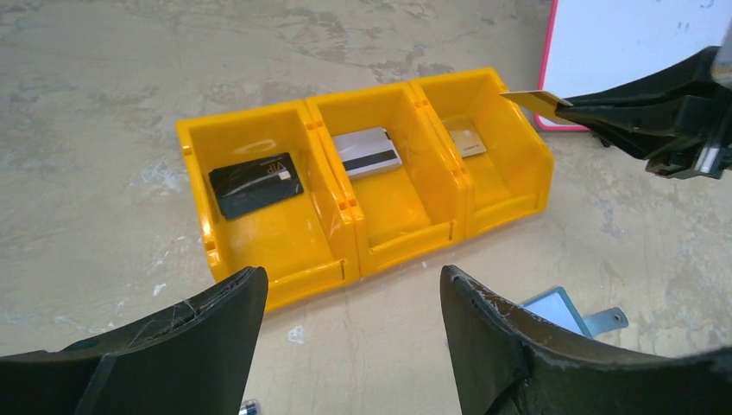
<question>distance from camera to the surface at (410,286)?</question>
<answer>39.0 cm.</answer>
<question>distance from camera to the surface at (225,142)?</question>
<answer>36.2 cm.</answer>
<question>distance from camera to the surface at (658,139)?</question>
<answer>25.8 cm.</answer>
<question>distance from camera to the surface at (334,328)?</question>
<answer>35.6 cm.</answer>
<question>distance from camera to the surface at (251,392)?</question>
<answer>31.9 cm.</answer>
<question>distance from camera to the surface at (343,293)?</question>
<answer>37.2 cm.</answer>
